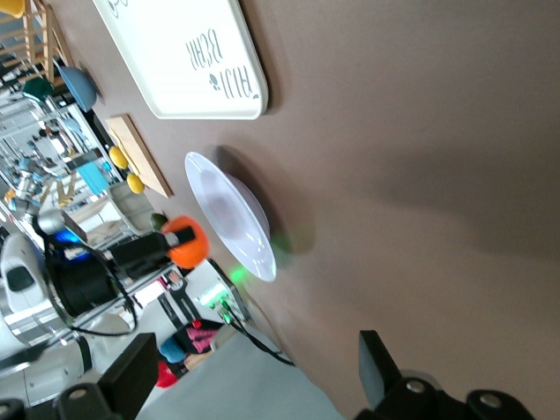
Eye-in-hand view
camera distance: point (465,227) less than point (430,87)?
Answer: no
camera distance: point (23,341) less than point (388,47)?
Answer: no
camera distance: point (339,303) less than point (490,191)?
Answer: no
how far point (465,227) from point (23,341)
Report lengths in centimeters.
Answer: 47.8 centimetres
